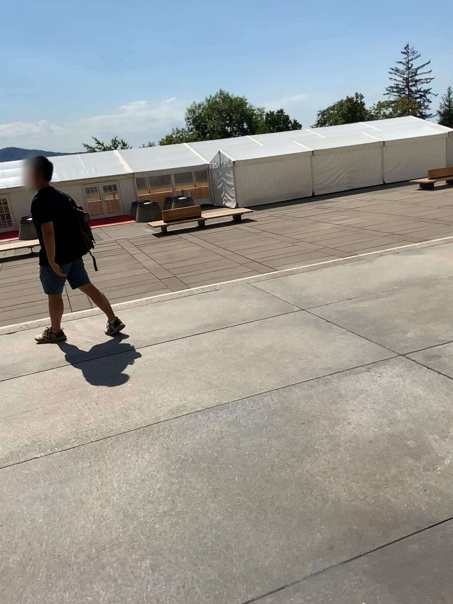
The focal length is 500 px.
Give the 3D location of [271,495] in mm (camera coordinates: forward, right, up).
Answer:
(2184, 200, -873)

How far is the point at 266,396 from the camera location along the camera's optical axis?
3.12 metres

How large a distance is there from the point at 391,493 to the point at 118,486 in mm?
1250

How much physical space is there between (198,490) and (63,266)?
2.82 meters

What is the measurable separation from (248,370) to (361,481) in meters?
1.43

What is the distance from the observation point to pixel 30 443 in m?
2.89

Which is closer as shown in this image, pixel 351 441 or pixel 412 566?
pixel 412 566

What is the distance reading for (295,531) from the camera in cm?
196

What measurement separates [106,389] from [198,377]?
0.66m

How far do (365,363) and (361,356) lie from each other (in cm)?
12

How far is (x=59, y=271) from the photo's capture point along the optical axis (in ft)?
14.6

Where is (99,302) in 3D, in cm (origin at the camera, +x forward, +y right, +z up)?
(459, -116, -6)

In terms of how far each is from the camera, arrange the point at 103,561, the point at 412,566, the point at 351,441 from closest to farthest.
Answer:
the point at 412,566 → the point at 103,561 → the point at 351,441

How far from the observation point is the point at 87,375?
378cm

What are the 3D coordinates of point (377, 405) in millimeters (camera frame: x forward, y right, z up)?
(2828, 859, -624)

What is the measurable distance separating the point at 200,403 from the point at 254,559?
4.46ft

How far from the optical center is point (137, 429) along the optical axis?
2910 millimetres

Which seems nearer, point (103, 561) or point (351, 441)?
point (103, 561)

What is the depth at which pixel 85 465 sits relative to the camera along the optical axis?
103 inches

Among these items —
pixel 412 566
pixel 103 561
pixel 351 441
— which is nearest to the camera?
pixel 412 566

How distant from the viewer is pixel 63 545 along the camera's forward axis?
206 cm

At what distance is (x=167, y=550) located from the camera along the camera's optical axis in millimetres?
1948
